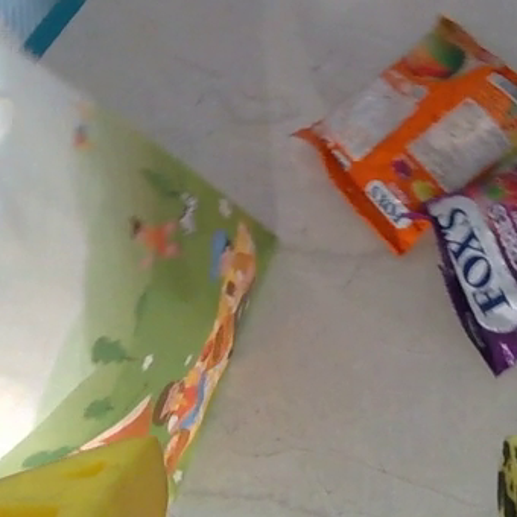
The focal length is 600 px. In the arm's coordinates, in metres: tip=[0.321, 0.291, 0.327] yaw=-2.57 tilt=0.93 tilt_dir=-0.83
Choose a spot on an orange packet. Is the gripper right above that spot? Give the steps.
Orange packet: pixel (428, 126)
Spot straight below the gripper: (445, 516)
Error right in the picture: about 0.015 m, after correcting for the viewing angle (in raw pixels, the point is left of the landing spot)
Error up in the picture: about 0.259 m
Picture right, in the arm's axes = (cos(yaw), sin(yaw)) = (cos(-2.57), sin(-2.57)) = (-0.841, -0.541)
Picture up, in the arm's axes = (-sin(yaw), cos(yaw)) = (0.541, -0.841)
Move = error right * picture right + error up * picture up = 0.015 * (-0.841, -0.541) + 0.259 * (0.541, -0.841) = (0.128, -0.226) m
New position = tip + move = (0.321, 0.291) + (0.128, -0.226) = (0.449, 0.065) m
Length of the move = sqrt(0.128^2 + (-0.226)^2) = 0.260 m
Lined up (within 0.02 m)? 0.260 >= 0.02, so no
